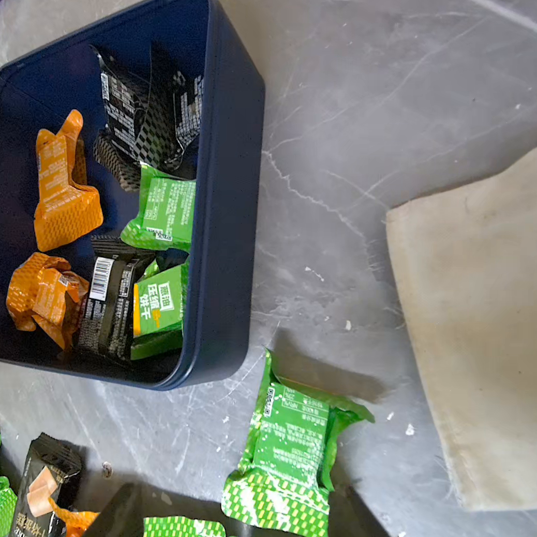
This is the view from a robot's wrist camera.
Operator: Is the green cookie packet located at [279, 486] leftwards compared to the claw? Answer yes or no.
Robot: no
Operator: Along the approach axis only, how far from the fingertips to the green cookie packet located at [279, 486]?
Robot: 0.057 m forward.
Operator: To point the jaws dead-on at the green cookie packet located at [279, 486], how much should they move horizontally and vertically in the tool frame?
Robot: 0.025 m right, 0.068 m down.
